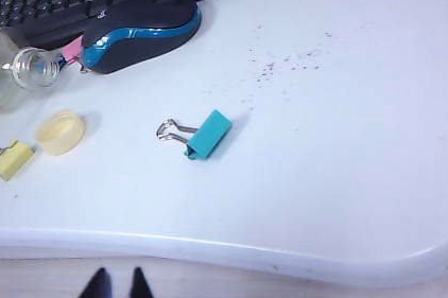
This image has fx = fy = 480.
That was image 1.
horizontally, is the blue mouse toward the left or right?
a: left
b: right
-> a
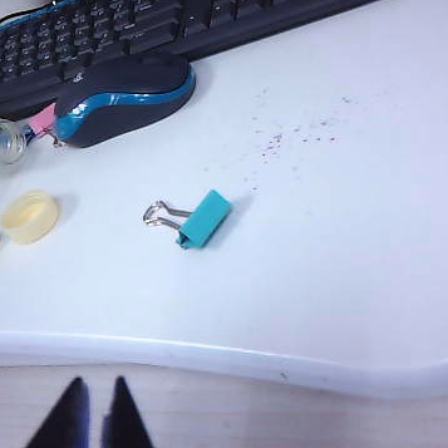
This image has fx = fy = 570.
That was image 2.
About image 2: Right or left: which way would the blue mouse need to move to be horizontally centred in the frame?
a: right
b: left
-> a
